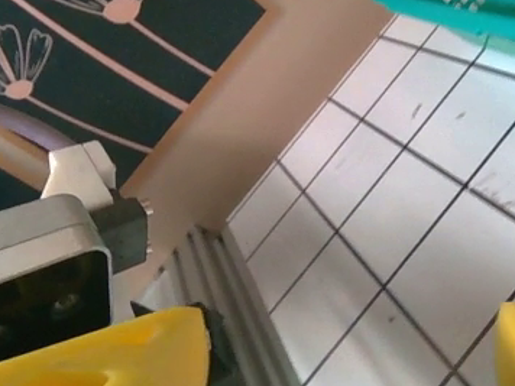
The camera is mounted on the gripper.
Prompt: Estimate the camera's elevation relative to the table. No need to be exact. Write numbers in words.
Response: twenty-nine centimetres

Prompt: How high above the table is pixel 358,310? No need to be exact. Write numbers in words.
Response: zero centimetres

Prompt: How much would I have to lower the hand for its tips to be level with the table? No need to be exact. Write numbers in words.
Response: twenty-three centimetres

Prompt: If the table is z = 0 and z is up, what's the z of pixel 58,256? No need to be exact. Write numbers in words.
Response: twenty-six centimetres

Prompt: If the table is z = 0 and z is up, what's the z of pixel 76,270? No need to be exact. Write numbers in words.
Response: twenty-five centimetres

